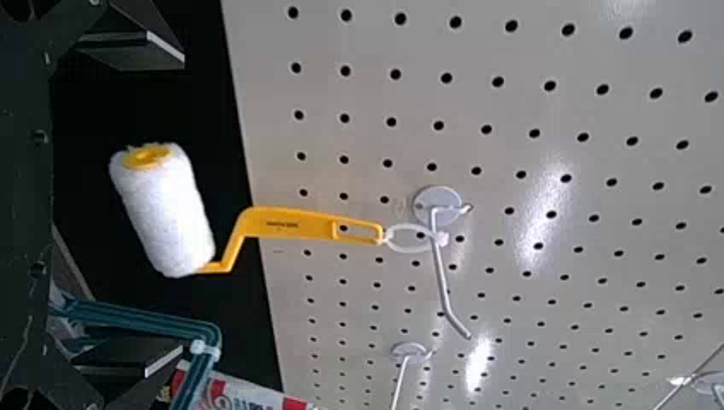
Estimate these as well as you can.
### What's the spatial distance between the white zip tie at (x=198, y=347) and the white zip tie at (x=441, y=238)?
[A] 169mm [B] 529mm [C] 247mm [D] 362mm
A

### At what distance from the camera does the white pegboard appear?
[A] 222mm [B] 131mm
A

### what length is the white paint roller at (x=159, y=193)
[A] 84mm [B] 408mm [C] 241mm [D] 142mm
A

